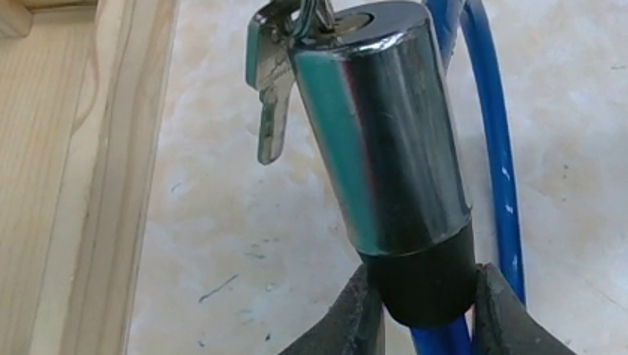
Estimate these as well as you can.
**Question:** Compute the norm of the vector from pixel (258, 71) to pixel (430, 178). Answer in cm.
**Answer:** 3 cm

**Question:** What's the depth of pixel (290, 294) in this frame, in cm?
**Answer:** 34 cm

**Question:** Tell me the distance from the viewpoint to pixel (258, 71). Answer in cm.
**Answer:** 11 cm

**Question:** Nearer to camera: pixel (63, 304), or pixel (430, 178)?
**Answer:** pixel (430, 178)

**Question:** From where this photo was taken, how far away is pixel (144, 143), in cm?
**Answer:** 39 cm

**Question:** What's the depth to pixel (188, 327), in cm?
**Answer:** 35 cm

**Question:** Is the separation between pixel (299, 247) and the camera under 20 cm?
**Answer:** nope

